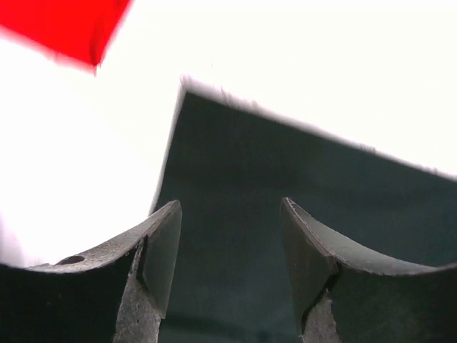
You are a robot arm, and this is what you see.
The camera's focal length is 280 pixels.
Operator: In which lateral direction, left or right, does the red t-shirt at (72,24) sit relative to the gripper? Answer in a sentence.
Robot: To grasp the red t-shirt at (72,24), the jaws have to slide left.
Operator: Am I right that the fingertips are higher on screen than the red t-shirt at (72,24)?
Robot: No.
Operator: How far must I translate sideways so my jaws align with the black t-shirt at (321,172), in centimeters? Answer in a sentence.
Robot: In the left-right direction, the black t-shirt at (321,172) is displaced from the claw by 7.5 cm to the right.
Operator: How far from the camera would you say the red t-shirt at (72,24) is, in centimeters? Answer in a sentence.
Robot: The camera is separated from the red t-shirt at (72,24) by 13.9 cm.
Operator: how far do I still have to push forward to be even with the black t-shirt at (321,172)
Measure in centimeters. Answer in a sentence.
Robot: To be level with the black t-shirt at (321,172), the gripper must still advance 6.5 cm.
